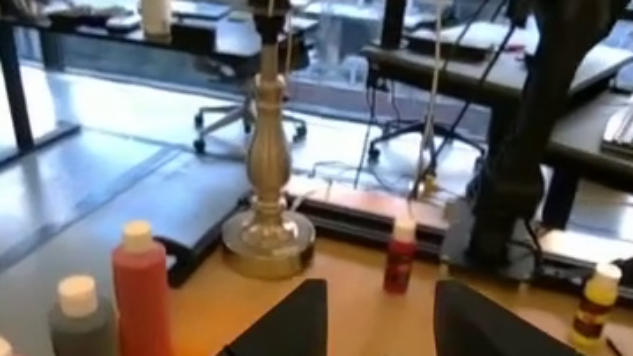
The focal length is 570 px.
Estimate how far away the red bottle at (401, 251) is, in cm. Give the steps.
True span ≈ 10.4 cm
Opposite edges: (395, 294), (406, 217)
Apparent span = √((406 - 395)² + (294 - 217)²) = 78 px
Distance = focal length × true span / apparent span = 570 × 10.4 / 78 = 76.0 cm
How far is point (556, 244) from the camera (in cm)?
84.1
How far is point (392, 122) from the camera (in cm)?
339.7
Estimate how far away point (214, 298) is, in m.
0.70
